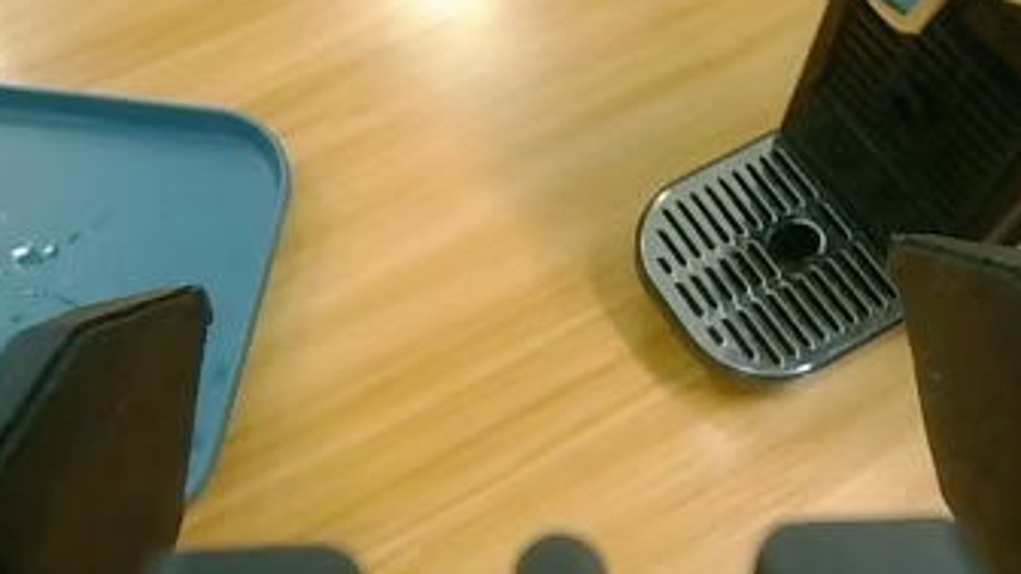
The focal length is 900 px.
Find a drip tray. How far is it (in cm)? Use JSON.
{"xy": [755, 265], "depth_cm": 30.6}
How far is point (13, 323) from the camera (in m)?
0.32
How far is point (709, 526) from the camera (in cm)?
29.6
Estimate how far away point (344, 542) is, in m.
0.29
